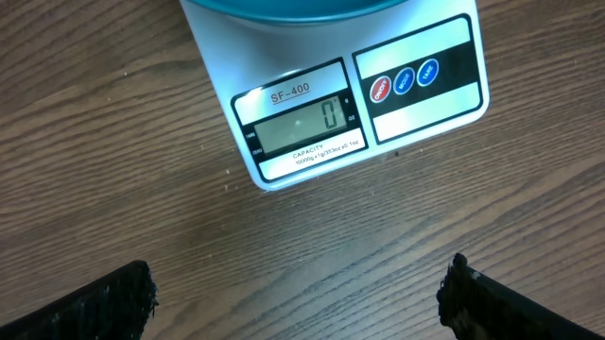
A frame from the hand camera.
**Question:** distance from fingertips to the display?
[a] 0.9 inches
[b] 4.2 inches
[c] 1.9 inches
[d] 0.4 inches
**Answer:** b

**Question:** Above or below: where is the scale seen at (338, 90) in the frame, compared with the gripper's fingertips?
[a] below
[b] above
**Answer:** b

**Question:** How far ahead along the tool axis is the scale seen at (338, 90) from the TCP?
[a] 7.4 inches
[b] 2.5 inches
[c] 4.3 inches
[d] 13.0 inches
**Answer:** c

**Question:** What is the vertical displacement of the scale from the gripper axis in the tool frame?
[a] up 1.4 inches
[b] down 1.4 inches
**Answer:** a

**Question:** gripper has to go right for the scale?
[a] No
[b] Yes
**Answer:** b

